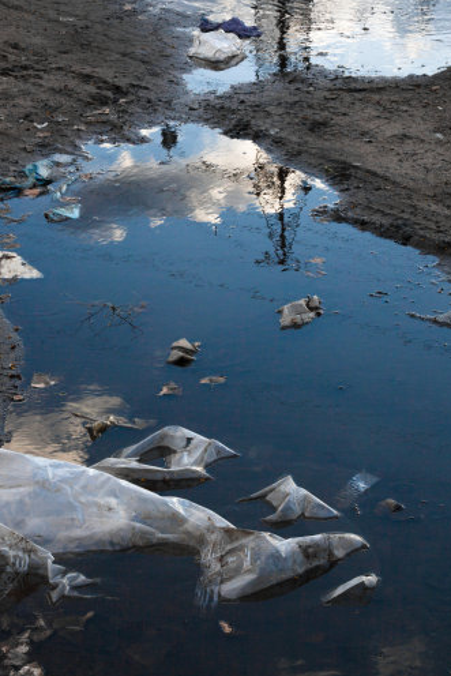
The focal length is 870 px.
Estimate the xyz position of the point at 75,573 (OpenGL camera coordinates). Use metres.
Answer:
(-0.51, -0.80, -2.98)

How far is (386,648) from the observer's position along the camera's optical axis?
109 inches

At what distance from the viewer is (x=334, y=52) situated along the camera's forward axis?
26.7 ft

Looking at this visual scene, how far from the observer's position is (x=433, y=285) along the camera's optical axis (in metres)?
4.70

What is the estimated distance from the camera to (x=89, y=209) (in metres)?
5.63

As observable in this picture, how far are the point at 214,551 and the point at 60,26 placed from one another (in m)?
6.76

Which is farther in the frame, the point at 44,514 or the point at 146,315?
the point at 146,315

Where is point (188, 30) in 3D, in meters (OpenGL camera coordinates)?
(-0.37, 3.10, -8.71)

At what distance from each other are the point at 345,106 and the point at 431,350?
126 inches

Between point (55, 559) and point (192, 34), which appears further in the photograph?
point (192, 34)

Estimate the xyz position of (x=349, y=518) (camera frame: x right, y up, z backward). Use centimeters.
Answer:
(46, -67, -327)

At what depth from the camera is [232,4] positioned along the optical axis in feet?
31.3

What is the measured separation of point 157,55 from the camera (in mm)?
8002

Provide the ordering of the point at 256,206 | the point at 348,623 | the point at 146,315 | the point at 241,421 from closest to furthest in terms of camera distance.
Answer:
the point at 348,623, the point at 241,421, the point at 146,315, the point at 256,206

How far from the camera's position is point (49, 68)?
7.43 meters

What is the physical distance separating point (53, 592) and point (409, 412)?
175 centimetres

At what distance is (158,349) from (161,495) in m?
1.06

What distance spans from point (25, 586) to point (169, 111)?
4865mm

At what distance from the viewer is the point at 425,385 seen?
4024 mm

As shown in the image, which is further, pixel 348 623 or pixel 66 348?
pixel 66 348

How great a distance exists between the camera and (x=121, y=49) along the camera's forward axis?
802cm

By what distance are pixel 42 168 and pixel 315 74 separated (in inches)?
110

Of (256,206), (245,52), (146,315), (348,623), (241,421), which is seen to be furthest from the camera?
(245,52)
